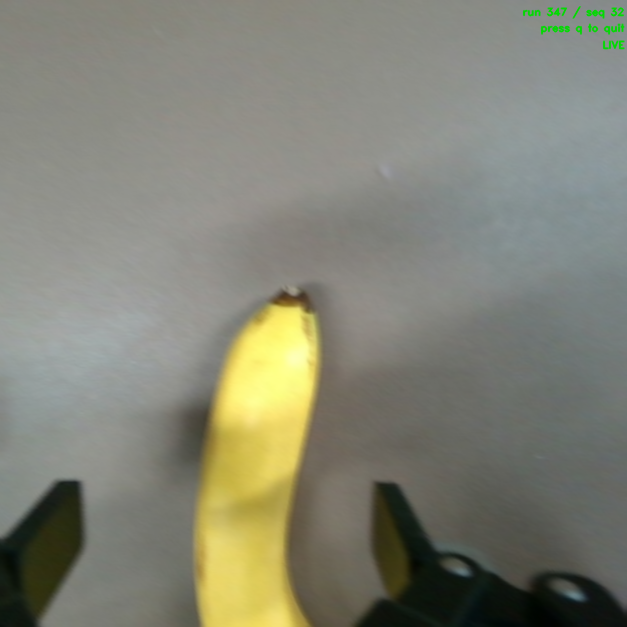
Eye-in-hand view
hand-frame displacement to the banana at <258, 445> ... 1.0 centimetres to the right / 1.8 centimetres up / 1.1 centimetres forward
